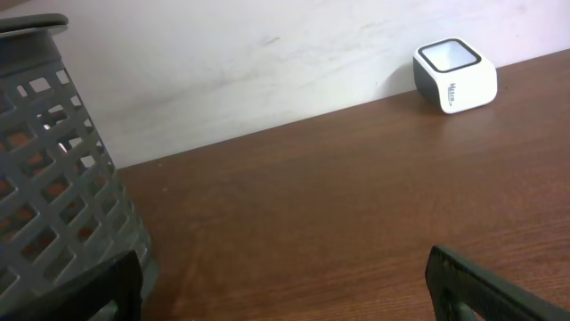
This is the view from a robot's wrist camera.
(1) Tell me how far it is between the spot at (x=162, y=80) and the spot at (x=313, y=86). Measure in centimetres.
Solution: 31.3 cm
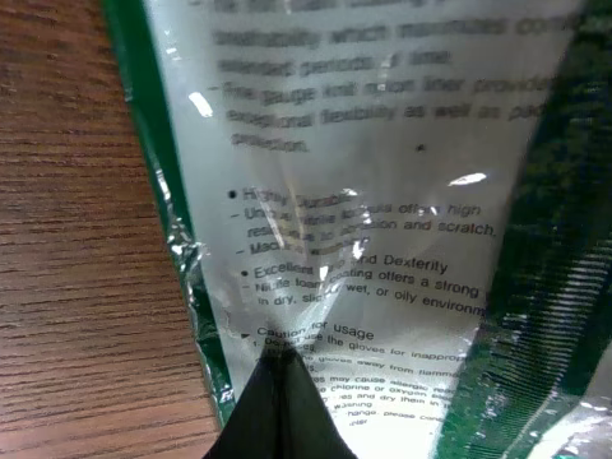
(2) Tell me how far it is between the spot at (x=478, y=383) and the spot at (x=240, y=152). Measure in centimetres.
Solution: 8.5 cm
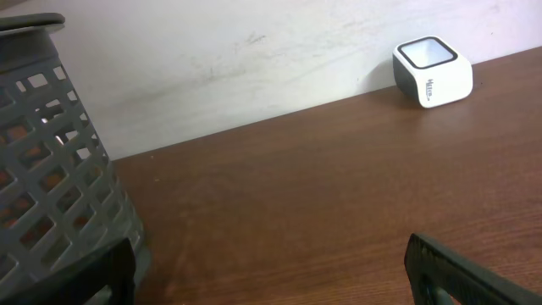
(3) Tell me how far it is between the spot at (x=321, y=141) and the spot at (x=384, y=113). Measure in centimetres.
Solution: 13.1 cm
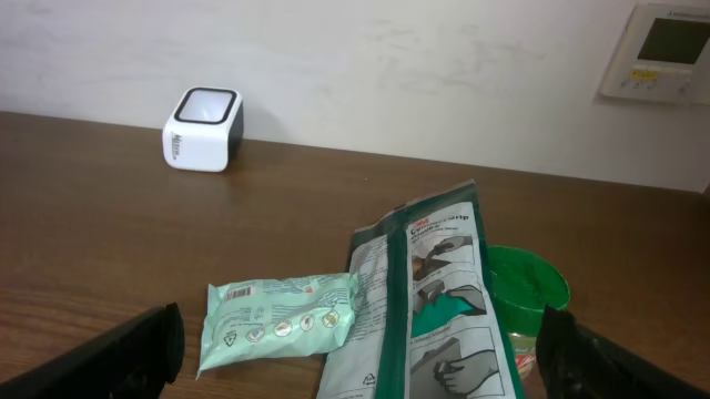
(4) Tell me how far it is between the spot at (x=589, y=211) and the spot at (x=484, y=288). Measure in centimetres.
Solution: 39.0 cm
